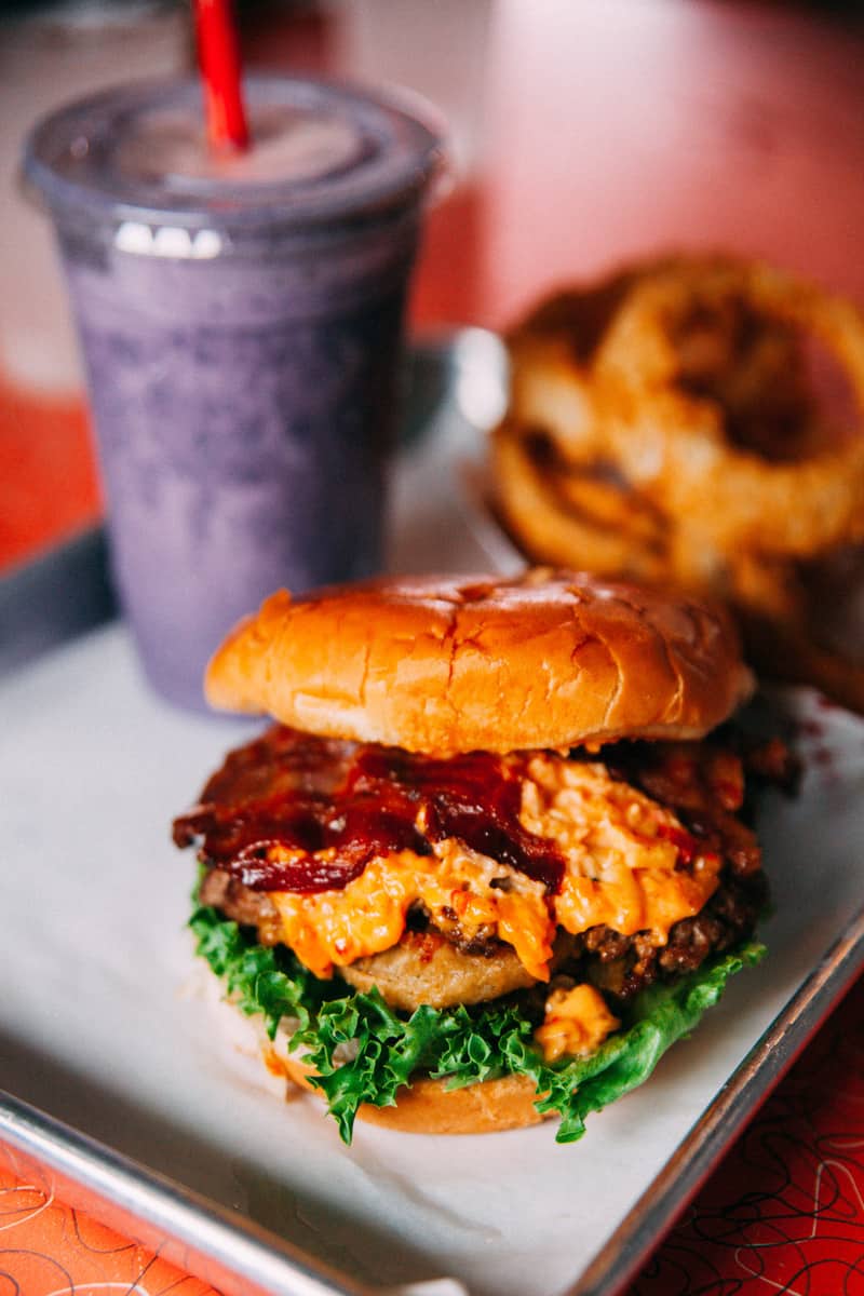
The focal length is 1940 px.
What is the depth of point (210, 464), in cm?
50.4
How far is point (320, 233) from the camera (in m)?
0.47
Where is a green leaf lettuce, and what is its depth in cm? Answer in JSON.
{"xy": [446, 1036], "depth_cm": 39.2}
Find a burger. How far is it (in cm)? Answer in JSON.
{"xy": [480, 840], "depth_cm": 39.5}
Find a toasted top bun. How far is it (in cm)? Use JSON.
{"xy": [485, 662], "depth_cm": 39.7}
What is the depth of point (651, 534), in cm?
55.6
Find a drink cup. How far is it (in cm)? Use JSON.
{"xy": [238, 339], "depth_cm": 48.1}
